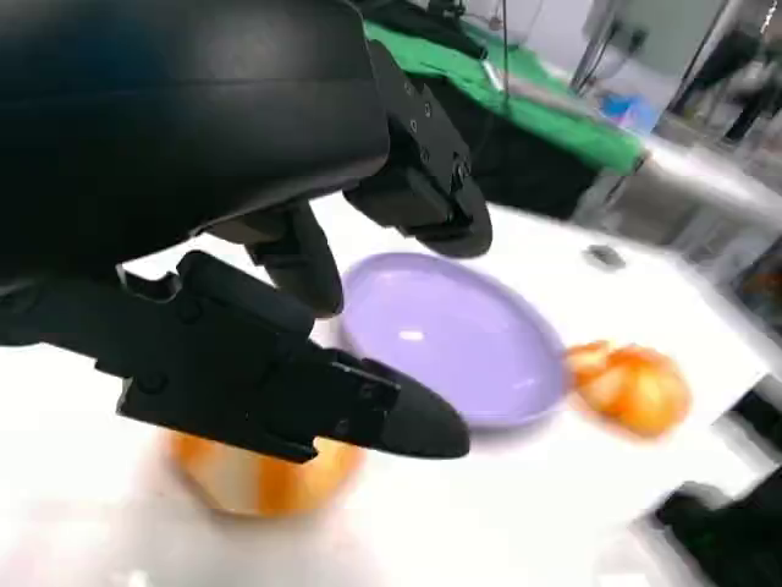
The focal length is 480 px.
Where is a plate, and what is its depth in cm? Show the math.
Location: (489, 378)
Edge pixels: (350, 268), (559, 401)
Size in pixels = sqrt((559 - 350)**2 + (401 - 268)**2) = 248 px
Physical size ~ 19.5 cm
Distance from the camera = focal length * physical size / size in pixels = 480 * 19.5 / 248 = 37.7 cm
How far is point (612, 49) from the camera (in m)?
1.41
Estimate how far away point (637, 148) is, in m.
0.96
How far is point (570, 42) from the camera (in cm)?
193.2
